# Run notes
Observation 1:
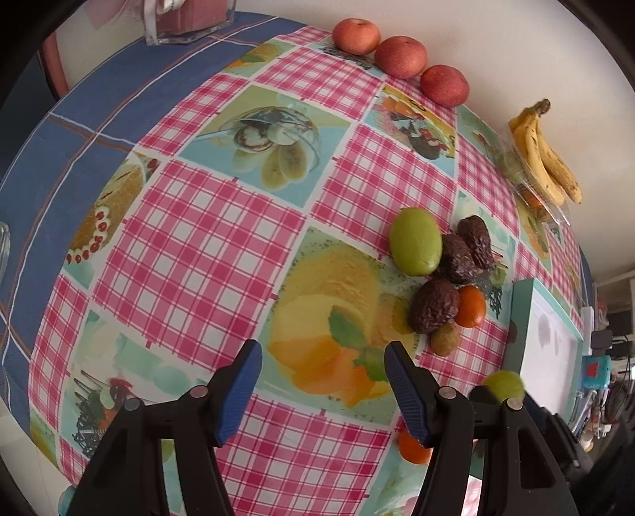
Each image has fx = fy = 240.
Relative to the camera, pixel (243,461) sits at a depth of 120 mm.
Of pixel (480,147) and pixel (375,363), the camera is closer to pixel (375,363).
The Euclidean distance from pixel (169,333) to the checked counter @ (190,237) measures 63 mm.
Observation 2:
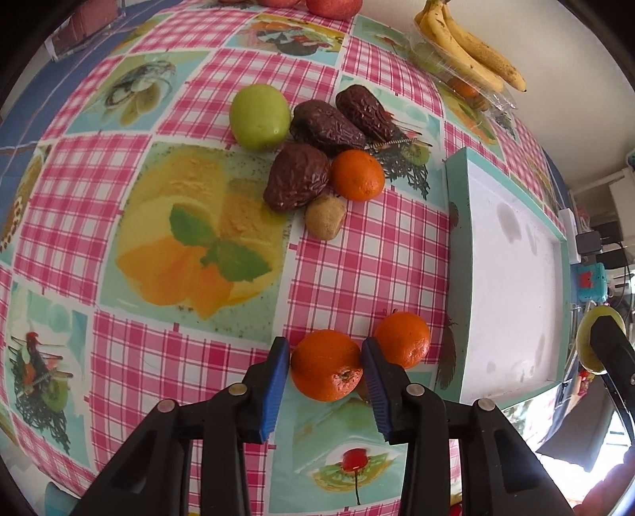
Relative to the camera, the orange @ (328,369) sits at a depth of 105 mm.
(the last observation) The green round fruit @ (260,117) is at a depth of 112 mm.
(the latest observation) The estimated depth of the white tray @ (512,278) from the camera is 204 mm.
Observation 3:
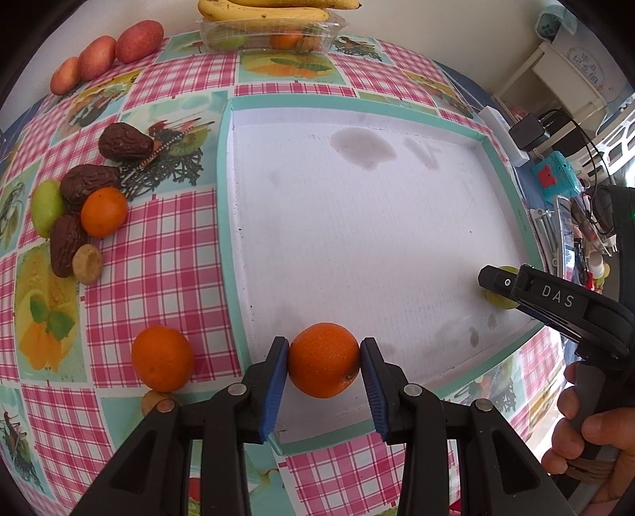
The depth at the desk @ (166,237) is 132 mm.
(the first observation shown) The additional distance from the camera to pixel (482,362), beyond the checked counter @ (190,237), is 46 mm.
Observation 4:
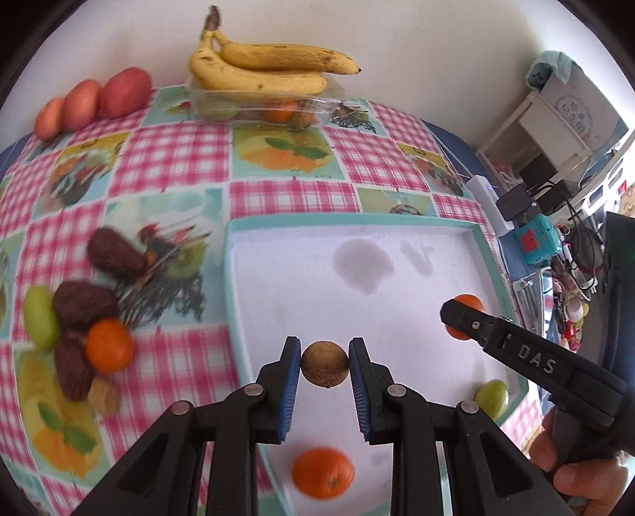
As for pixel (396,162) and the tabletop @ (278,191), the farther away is pixel (396,162).
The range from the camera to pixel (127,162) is 164 mm.
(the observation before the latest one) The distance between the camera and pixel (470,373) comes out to 139 mm.
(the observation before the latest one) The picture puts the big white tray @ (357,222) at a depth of 163 mm.
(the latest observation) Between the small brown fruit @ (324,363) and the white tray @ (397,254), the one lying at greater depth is the white tray.
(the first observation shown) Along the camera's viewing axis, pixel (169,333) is 128 mm out.
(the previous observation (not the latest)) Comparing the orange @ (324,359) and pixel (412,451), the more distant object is the orange @ (324,359).
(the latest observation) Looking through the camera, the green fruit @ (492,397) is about 171 mm away.
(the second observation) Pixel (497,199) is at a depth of 212 mm.
